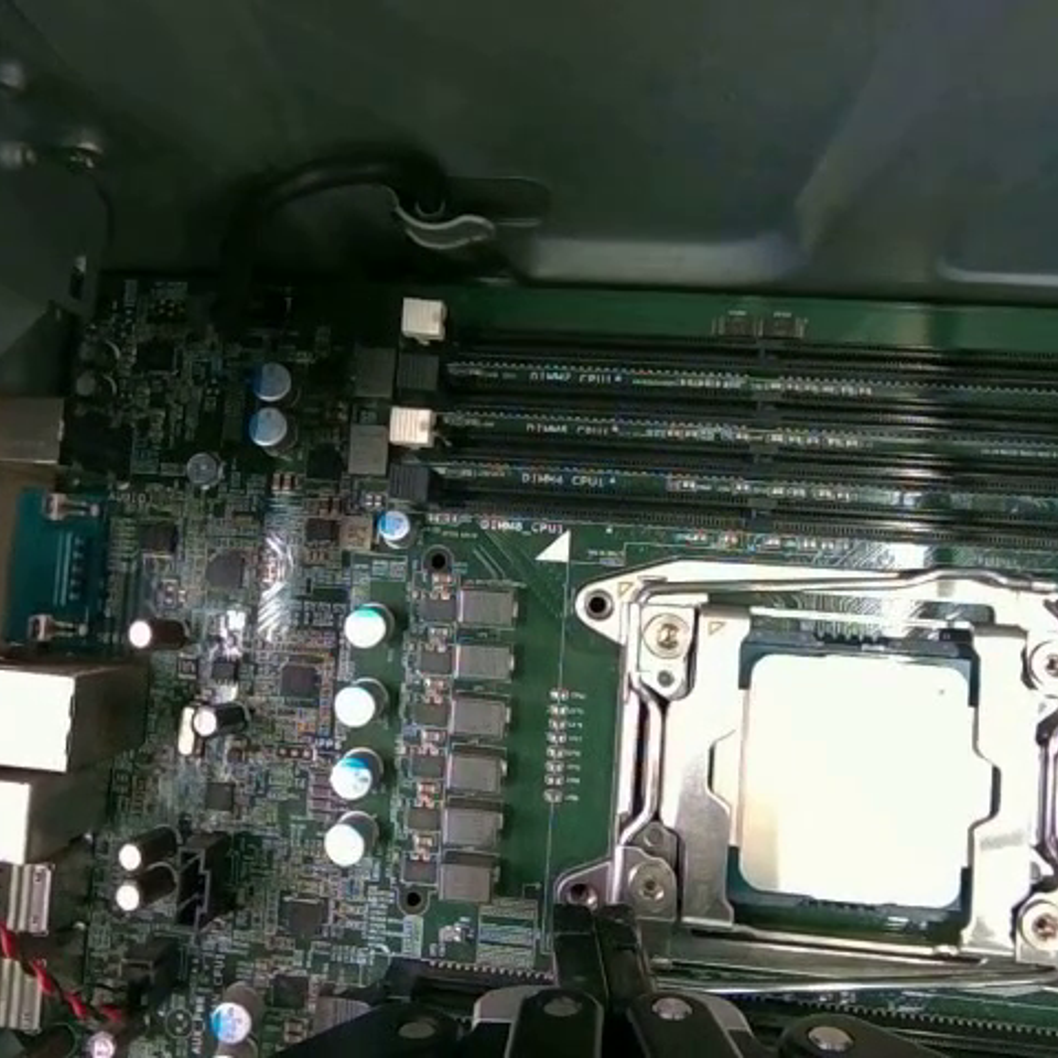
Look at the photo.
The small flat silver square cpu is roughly 44 mm across.
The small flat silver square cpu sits 155 mm from the camera.
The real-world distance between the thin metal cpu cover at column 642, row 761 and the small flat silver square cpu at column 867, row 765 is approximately 40 mm.
